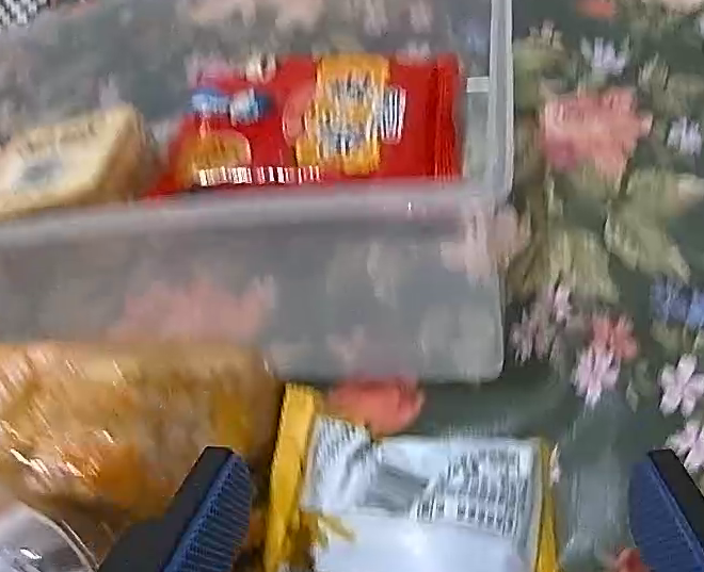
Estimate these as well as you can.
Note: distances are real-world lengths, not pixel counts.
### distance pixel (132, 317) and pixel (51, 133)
Around 12.9 centimetres, point to point.

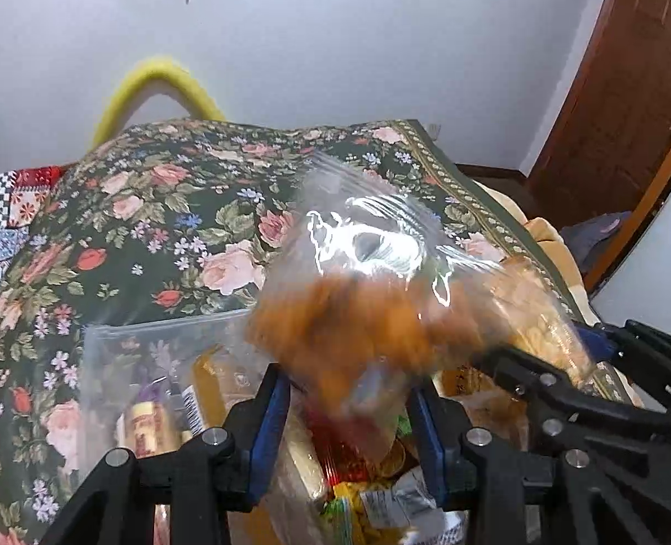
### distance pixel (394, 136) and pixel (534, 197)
Around 186.1 centimetres, point to point.

